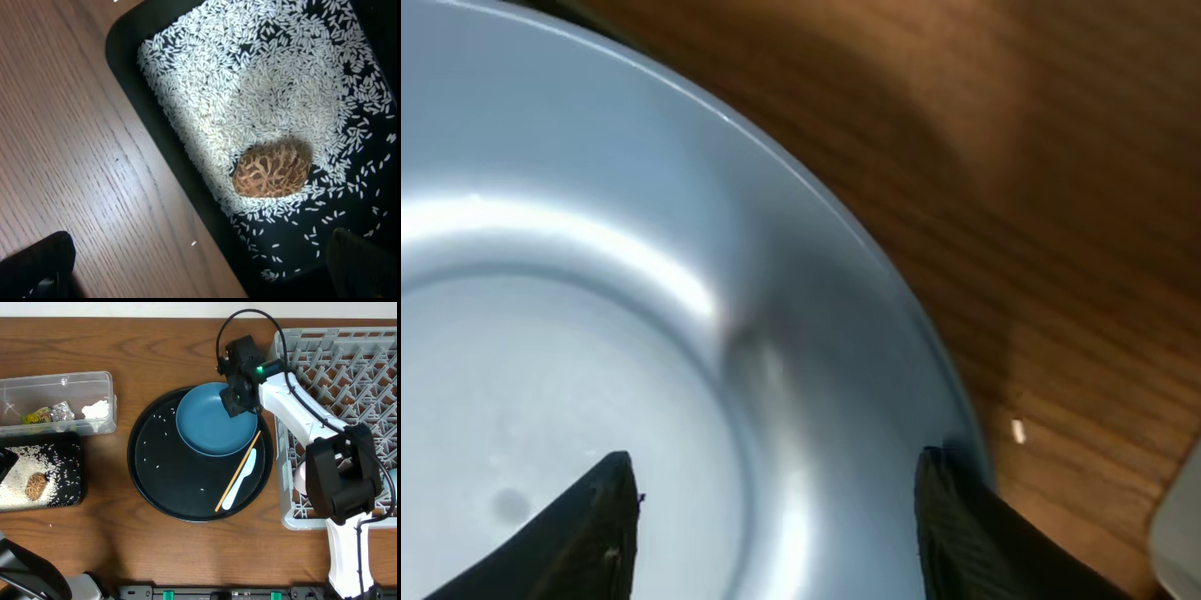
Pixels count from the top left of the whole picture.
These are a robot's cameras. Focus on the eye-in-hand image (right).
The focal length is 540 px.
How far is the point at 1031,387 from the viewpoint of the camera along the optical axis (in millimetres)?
137

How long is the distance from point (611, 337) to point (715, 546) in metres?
0.06

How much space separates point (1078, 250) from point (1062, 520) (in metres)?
0.07

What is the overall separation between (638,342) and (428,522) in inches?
2.71

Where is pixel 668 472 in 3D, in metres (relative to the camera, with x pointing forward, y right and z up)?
(0.125, -0.031, -0.040)

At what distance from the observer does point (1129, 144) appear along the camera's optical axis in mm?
131

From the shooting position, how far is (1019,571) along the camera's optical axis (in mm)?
64

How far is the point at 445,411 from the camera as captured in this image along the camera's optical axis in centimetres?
12.2

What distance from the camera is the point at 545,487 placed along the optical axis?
125 mm

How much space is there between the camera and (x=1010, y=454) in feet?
0.45

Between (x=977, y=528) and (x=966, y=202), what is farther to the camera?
(x=966, y=202)

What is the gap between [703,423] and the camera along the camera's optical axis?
0.12 metres

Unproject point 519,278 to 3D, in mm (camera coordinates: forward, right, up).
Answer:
(118, -63, 5)

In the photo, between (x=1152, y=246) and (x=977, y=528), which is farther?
(x=1152, y=246)

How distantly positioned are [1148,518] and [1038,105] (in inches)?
4.21

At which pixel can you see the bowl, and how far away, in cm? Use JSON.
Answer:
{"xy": [500, 334], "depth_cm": 11.9}

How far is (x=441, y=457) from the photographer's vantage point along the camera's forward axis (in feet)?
0.40
